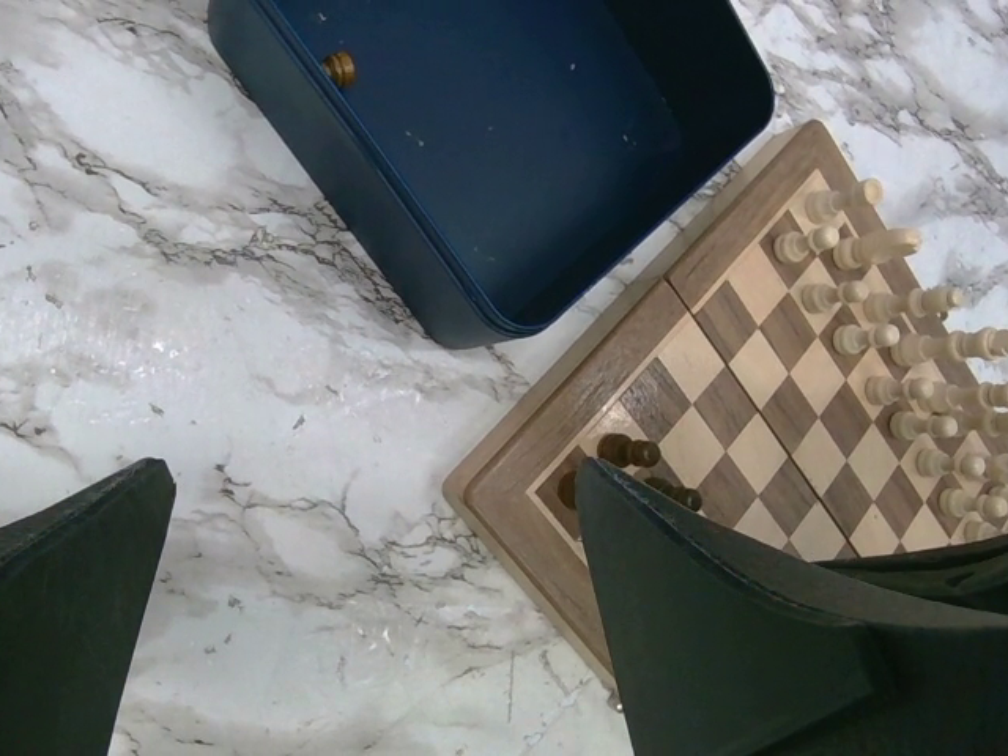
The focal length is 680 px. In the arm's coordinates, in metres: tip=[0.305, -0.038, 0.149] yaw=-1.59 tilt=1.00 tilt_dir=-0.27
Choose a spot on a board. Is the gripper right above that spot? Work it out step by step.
Board: at (706, 370)
Where the gripper would land: (262, 458)
Gap right in the picture ≈ 0.205 m
Gap up in the picture ≈ 0.041 m
Picture right, in the arm's axes = (cos(yaw), sin(yaw)) = (cos(-1.59), sin(-1.59)) = (-0.019, -1.000)
Picture up, in the arm's axes = (-sin(yaw), cos(yaw)) = (1.000, -0.019)
Move = gap right * picture right + gap up * picture up = 0.205 * (-0.019, -1.000) + 0.041 * (1.000, -0.019) = (0.037, -0.206) m
New position = tip + move = (0.305, -0.038) + (0.037, -0.206) = (0.342, -0.244) m
Distance to move = sqrt(0.037^2 + (-0.206)^2) = 0.209 m
Lined up (within 0.02 m)? 0.209 >= 0.02, so no
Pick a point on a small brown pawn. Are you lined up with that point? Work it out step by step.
Small brown pawn: at (646, 455)
Where the gripper would land: (262, 458)
Gap right in the picture ≈ 0.147 m
Gap up in the picture ≈ 0.001 m
Picture right, in the arm's axes = (cos(yaw), sin(yaw)) = (cos(-1.59), sin(-1.59)) = (-0.019, -1.000)
Picture up, in the arm's axes = (-sin(yaw), cos(yaw)) = (1.000, -0.019)
Move = gap right * picture right + gap up * picture up = 0.147 * (-0.019, -1.000) + 0.001 * (1.000, -0.019) = (-0.002, -0.147) m
New position = tip + move = (0.305, -0.038) + (-0.002, -0.147) = (0.303, -0.185) m
Distance to move = sqrt((-0.002)^2 + (-0.147)^2) = 0.147 m
Lined up (within 0.02 m)? 0.147 >= 0.02, so no
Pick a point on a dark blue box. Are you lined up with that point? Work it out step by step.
Dark blue box: at (534, 122)
Where the gripper would land: (262, 458)
Gap right in the picture ≈ 0.125 m
Gap up in the picture ≈ 0.159 m
Picture right, in the arm's axes = (cos(yaw), sin(yaw)) = (cos(-1.59), sin(-1.59)) = (-0.019, -1.000)
Picture up, in the arm's axes = (-sin(yaw), cos(yaw)) = (1.000, -0.019)
Move = gap right * picture right + gap up * picture up = 0.125 * (-0.019, -1.000) + 0.159 * (1.000, -0.019) = (0.157, -0.128) m
New position = tip + move = (0.305, -0.038) + (0.157, -0.128) = (0.462, -0.166) m
Distance to move = sqrt(0.157^2 + (-0.128)^2) = 0.203 m
Lined up (within 0.02 m)? 0.203 >= 0.02, so no
